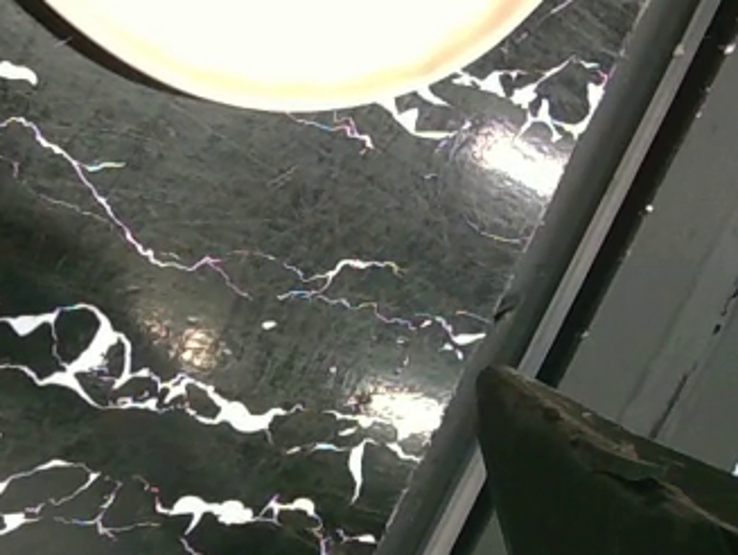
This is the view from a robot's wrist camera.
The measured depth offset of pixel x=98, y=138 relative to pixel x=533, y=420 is 9.4 cm.
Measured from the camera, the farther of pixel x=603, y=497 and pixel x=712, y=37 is pixel x=712, y=37.
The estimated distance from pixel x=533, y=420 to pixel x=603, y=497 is 2.4 cm.
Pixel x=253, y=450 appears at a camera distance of 28.0 cm.
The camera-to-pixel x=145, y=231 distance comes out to 23.9 cm.
